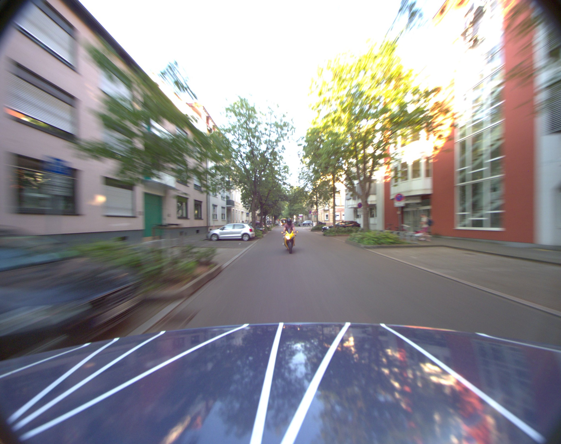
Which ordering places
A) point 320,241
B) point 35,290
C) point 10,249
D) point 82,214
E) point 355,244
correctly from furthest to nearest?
point 320,241, point 355,244, point 82,214, point 10,249, point 35,290

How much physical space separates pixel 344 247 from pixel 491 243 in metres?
7.68

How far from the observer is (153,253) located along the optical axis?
17.7ft

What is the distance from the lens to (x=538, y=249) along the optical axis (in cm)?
856

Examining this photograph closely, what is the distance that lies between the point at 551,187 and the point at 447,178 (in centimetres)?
566

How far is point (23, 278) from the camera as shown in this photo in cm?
264

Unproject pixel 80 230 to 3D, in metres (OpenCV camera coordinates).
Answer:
(-8.60, 0.28, 8.43)

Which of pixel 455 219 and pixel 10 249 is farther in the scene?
pixel 455 219

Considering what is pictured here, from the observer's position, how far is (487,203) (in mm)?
11000

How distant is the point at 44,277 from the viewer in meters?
2.72

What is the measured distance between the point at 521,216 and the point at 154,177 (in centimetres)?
1526

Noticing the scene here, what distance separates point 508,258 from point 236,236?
14.9 metres

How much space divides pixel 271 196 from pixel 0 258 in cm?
2965

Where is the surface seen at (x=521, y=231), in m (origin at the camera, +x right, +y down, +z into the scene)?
(11.41, 0.35, 9.35)

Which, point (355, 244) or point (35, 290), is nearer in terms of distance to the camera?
point (35, 290)

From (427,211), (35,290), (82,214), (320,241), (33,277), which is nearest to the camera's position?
(35,290)

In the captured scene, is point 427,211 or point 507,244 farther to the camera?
point 427,211

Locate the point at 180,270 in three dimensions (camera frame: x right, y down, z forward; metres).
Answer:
(-2.64, 1.21, 5.14)

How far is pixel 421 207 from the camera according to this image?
63.1 ft

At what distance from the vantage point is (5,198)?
615 centimetres

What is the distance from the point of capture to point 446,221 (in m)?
13.7

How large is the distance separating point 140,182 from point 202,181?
1978 millimetres

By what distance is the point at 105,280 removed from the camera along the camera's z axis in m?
3.02
